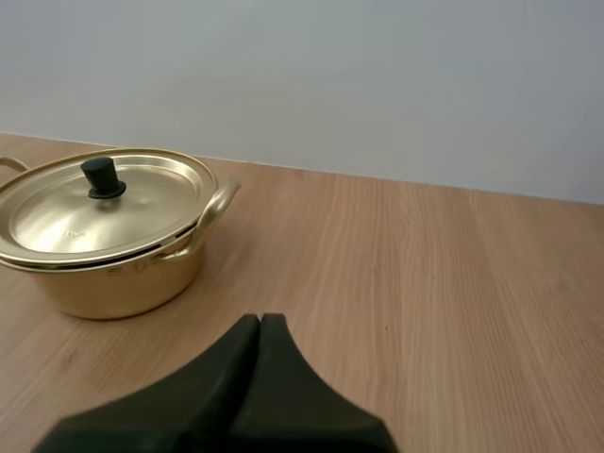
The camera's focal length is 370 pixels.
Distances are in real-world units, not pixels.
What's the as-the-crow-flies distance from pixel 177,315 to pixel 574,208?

45.7 centimeters

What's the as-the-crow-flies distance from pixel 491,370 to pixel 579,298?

12.9 centimeters

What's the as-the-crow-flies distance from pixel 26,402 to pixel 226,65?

38.2 centimeters

